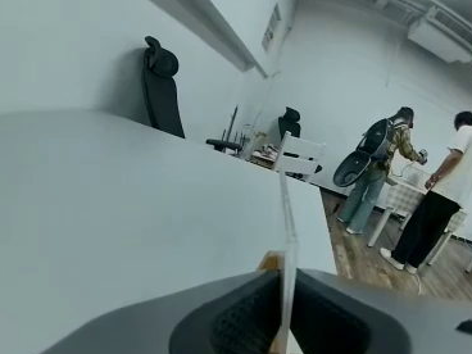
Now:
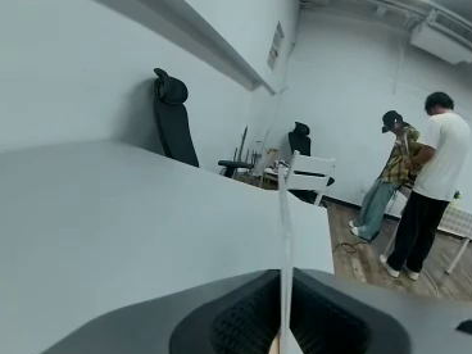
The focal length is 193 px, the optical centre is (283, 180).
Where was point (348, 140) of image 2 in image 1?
[338, 129]
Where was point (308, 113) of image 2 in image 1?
[299, 99]
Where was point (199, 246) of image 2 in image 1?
[185, 211]
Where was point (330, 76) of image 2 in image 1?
[324, 63]
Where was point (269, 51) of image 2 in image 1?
[265, 33]
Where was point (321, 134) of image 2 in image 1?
[310, 121]
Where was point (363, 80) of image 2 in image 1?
[357, 70]
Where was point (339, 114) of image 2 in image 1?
[330, 103]
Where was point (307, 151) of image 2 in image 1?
[297, 135]
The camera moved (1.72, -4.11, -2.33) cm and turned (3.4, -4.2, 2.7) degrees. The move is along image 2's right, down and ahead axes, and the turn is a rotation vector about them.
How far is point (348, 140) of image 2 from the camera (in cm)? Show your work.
Same point in image 1: (338, 129)
Lens distortion: small
With the camera's turn undone = (338, 129) rotated by (-3.4, 4.2, -2.7) degrees = (350, 137)
Parallax in y = 137 − 140 = -3 px, too small to triangulate
Depth by eye ≈ 271.9 cm
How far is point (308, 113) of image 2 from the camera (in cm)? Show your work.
Same point in image 1: (299, 99)
Lens distortion: small
With the camera's turn undone = (299, 99) rotated by (-3.4, 4.2, -2.7) degrees = (309, 111)
Parallax in y = 111 − 113 = -2 px, too small to triangulate
Depth by eye ≈ 271.7 cm
